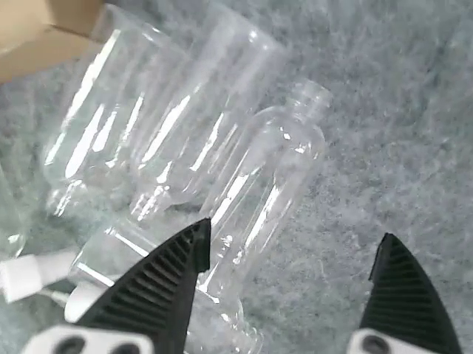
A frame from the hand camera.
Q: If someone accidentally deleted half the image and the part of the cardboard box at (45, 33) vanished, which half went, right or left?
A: left
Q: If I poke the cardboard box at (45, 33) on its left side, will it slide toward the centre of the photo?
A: yes
